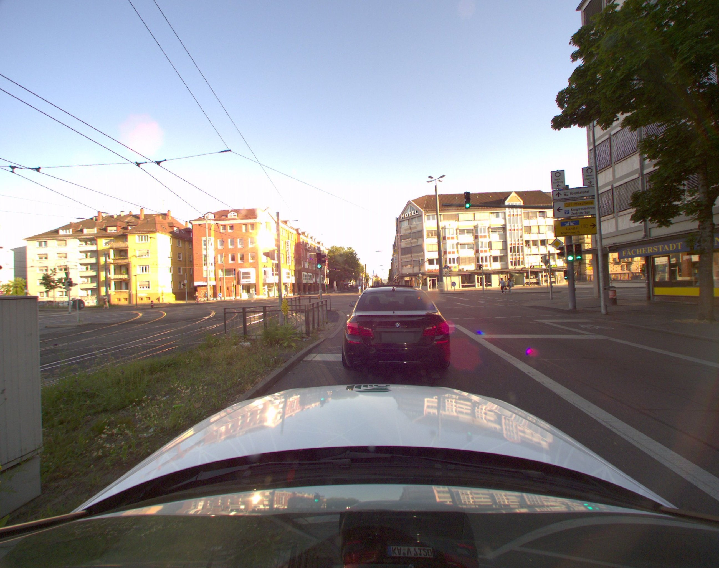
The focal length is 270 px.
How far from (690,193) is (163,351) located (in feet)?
54.8

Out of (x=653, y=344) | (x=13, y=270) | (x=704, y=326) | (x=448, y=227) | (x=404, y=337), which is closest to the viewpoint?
(x=404, y=337)

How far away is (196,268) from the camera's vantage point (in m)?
56.7

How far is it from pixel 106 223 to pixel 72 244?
7817 millimetres

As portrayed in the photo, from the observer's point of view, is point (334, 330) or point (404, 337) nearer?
point (404, 337)

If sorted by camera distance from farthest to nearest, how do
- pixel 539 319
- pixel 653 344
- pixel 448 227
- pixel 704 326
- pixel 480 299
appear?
pixel 448 227 → pixel 480 299 → pixel 539 319 → pixel 704 326 → pixel 653 344

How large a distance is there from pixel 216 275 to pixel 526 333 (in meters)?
61.9

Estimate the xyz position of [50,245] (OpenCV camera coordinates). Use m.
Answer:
(-69.04, -7.98, 59.18)

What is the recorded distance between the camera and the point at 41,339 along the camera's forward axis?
1.89 meters

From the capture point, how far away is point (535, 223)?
55.8 metres

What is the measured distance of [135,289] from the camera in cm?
5635

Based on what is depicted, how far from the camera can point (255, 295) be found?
5995cm

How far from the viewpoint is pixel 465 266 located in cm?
5626

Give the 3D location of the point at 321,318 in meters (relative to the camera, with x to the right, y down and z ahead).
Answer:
(-1.52, 1.24, 9.43)

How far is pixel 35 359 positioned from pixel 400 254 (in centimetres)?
6022

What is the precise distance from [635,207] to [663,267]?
486 cm

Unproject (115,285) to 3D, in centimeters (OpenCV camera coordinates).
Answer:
(-5465, 63, 5894)

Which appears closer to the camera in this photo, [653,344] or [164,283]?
[653,344]

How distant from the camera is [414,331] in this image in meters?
3.93

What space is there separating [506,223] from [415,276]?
70.7 ft

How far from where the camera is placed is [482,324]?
958 centimetres

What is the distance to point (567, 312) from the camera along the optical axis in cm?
1234

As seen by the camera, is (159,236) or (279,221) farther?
(159,236)
